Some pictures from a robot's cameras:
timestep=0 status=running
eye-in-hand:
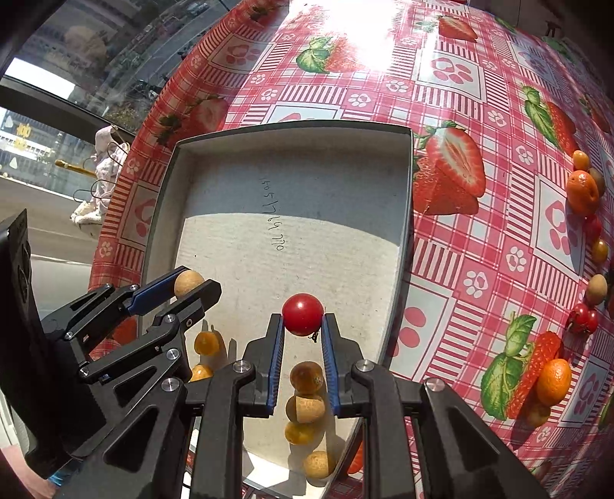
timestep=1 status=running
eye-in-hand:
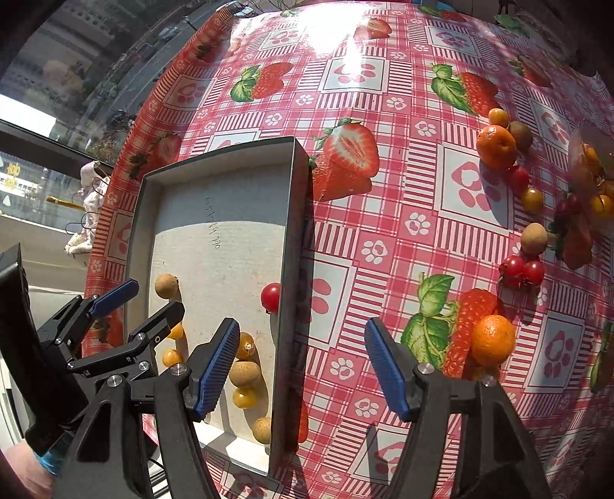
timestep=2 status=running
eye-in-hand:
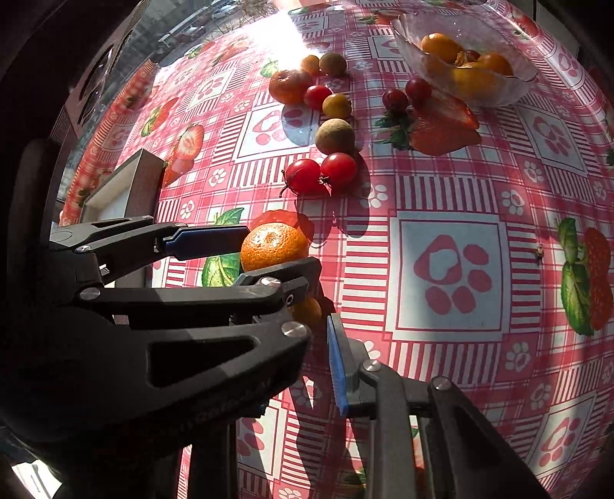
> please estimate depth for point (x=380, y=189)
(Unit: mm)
134 millimetres
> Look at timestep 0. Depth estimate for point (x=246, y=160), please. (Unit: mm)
191 millimetres
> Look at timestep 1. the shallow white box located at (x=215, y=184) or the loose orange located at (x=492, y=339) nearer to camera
The loose orange
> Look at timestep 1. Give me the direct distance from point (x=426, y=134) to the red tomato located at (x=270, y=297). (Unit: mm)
192 millimetres
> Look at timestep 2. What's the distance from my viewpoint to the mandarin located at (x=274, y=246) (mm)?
116 millimetres
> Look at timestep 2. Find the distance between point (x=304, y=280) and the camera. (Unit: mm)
108 millimetres
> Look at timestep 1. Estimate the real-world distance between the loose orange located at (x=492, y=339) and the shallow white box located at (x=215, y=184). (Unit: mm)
276 millimetres
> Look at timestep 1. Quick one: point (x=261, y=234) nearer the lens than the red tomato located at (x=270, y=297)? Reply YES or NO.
NO
